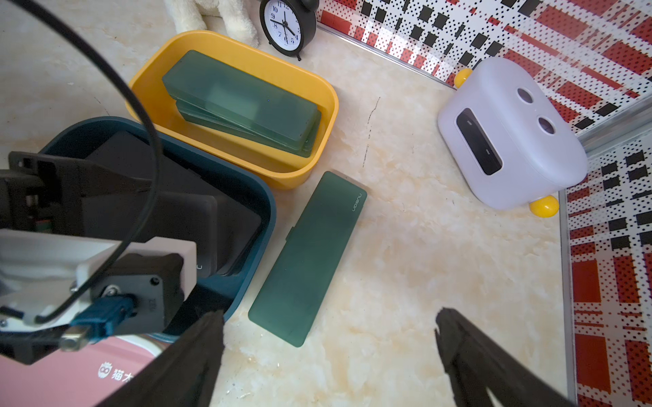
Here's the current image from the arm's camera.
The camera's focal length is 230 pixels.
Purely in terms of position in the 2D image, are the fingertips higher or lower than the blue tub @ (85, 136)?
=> lower
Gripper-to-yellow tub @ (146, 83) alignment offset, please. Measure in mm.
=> left 239 mm and up 81 mm
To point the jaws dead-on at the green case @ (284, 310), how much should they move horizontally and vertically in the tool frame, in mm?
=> left 51 mm and down 130 mm
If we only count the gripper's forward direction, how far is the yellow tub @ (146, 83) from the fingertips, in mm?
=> 263 mm
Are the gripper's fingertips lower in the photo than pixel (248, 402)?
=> no
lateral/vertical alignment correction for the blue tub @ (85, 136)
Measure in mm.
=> left 280 mm and up 32 mm
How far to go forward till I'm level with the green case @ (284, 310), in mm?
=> 115 mm
